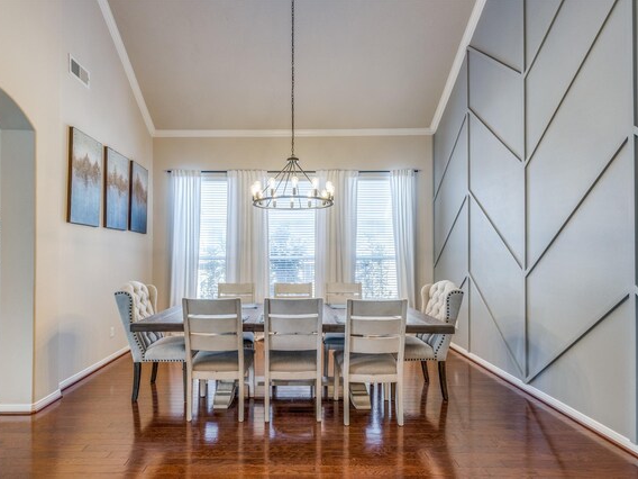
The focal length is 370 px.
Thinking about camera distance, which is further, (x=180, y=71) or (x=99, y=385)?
(x=180, y=71)

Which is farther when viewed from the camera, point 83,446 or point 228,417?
point 228,417

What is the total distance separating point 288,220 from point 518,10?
3.76 metres

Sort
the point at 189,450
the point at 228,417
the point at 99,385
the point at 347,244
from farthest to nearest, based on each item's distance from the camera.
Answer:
the point at 347,244 → the point at 99,385 → the point at 228,417 → the point at 189,450

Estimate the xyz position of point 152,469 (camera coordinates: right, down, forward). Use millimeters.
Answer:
(-989, 1360, 2138)

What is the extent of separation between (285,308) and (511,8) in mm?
3663

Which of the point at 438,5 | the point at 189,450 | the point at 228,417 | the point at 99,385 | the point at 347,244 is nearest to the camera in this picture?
the point at 189,450

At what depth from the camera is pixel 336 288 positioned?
4353 mm

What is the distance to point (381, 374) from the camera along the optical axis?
2742mm

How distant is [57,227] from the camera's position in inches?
126

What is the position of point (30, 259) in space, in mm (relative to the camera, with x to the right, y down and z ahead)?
(-2308, 157, 2857)

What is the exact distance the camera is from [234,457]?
2282 mm

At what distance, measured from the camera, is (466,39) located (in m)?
4.55

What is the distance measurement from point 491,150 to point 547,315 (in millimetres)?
1860

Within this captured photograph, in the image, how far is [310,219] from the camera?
226 inches

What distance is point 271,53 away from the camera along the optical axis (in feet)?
15.3

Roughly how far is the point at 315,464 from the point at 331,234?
3742 millimetres

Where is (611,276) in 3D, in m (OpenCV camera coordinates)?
(1.96, 0.24, 2.52)

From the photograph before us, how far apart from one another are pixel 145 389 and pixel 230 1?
423 cm

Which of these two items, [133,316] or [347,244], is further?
[347,244]

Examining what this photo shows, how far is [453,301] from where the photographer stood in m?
3.22

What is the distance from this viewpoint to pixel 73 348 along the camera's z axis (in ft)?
11.5

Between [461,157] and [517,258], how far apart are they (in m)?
1.74
